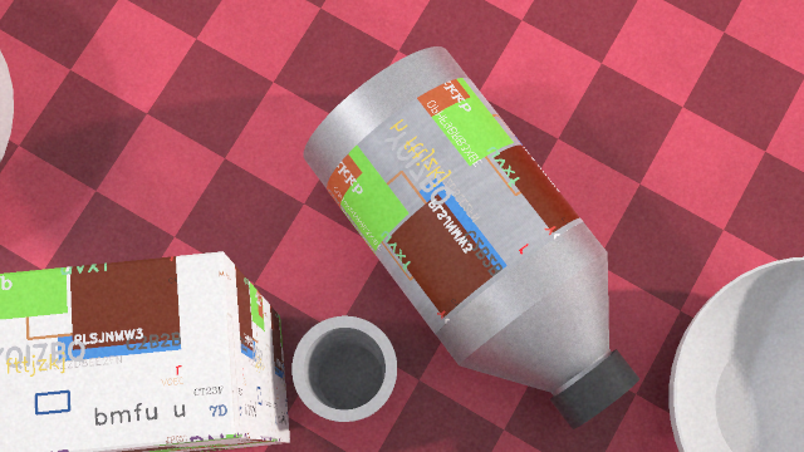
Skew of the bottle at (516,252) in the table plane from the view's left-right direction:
53 deg
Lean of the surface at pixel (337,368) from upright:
90 deg
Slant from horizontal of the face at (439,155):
1 deg
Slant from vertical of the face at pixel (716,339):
54 deg
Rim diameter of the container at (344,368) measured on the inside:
0.03 meters
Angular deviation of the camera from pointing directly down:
12 deg
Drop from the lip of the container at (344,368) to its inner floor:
0.04 meters
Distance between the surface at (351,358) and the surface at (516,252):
0.09 meters
